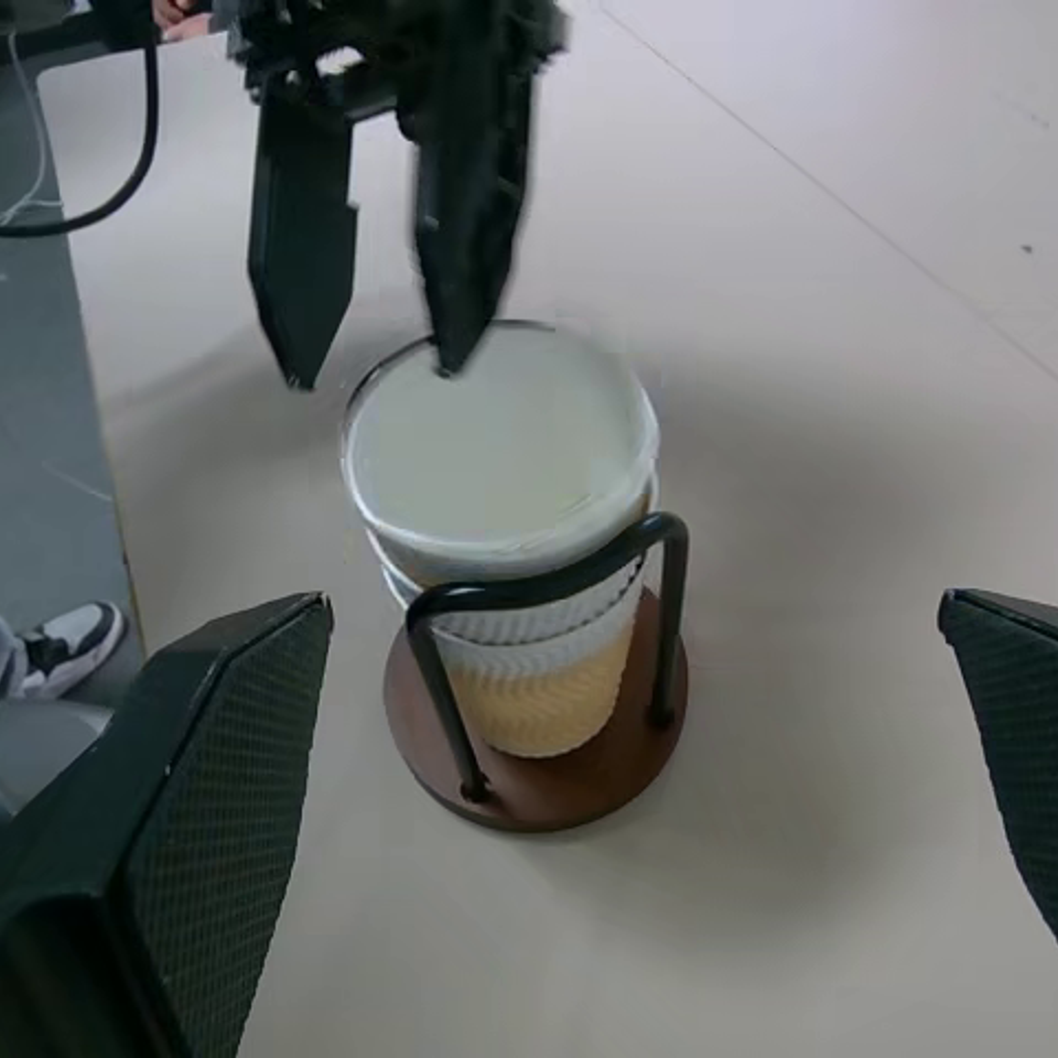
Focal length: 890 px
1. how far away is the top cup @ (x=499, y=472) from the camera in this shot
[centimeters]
19.7 cm
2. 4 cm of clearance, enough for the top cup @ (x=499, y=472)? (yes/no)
No
